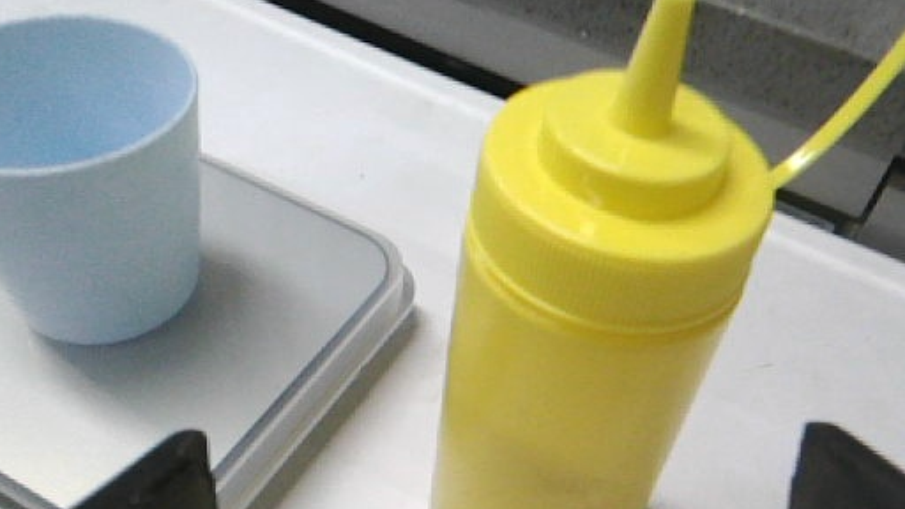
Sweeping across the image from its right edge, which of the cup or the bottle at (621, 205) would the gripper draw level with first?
the bottle
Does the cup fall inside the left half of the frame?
yes
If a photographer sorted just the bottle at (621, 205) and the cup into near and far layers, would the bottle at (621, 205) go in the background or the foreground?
the foreground
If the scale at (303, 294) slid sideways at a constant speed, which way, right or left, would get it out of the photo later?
right
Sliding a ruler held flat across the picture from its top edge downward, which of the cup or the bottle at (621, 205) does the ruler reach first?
the cup
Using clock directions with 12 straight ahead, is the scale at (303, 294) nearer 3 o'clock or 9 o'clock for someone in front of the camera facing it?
3 o'clock
